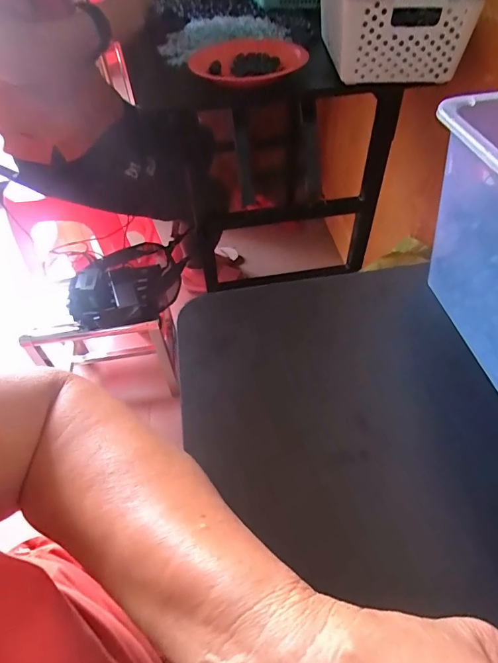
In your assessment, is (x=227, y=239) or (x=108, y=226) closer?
(x=108, y=226)

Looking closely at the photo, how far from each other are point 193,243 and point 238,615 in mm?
937

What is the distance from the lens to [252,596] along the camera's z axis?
169 mm

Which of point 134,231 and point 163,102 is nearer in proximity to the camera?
point 163,102

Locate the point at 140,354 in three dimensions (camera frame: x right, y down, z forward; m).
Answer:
(-0.316, 0.069, 1.221)

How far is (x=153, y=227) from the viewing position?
1429mm

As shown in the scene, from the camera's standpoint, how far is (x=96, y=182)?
43.70 inches

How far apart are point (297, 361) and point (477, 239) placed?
0.819 feet

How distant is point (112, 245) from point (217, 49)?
0.546 meters

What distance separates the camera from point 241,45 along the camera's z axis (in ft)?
2.581

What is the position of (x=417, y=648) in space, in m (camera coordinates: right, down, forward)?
(0.059, 0.112, 0.147)

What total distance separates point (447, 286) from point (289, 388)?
8.94 inches

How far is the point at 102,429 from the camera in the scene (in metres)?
0.250

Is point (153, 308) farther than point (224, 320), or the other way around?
point (153, 308)

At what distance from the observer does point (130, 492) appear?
21.8 cm

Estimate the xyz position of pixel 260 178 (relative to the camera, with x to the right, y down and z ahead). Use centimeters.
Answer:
(3.0, -39.4, 107.9)

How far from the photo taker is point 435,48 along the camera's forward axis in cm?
63.0

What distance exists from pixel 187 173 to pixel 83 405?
3.128 ft

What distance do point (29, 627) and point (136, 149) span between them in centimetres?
100.6

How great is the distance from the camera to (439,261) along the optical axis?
0.346 m

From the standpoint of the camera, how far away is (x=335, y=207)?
0.912 meters

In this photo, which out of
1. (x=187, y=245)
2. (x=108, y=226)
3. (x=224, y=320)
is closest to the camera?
(x=224, y=320)

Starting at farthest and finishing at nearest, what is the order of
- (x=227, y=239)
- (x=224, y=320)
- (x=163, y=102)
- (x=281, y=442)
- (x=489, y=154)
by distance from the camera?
(x=227, y=239) > (x=163, y=102) > (x=281, y=442) > (x=224, y=320) > (x=489, y=154)
